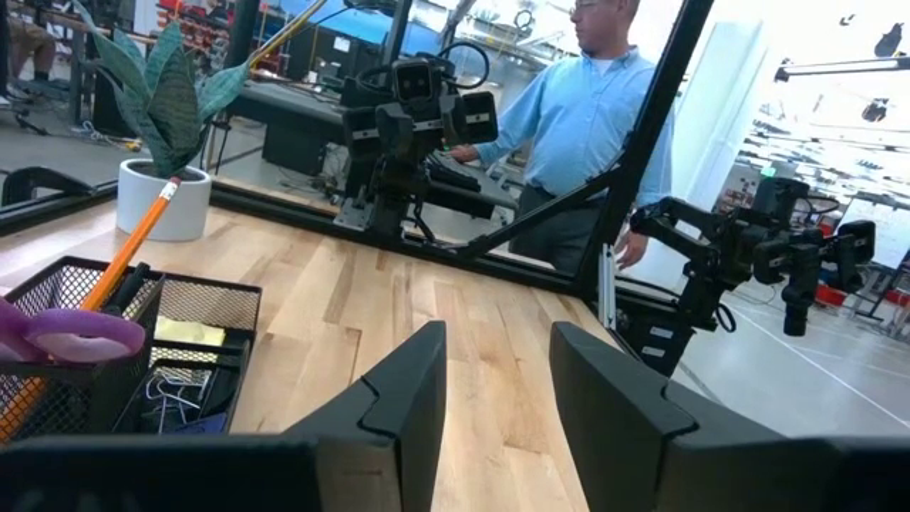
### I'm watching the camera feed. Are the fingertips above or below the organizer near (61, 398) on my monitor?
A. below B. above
B

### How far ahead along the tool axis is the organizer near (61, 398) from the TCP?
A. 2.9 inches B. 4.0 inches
B

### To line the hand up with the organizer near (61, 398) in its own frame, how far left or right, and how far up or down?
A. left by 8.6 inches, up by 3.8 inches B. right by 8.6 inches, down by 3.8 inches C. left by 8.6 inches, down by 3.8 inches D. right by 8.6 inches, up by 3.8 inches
C

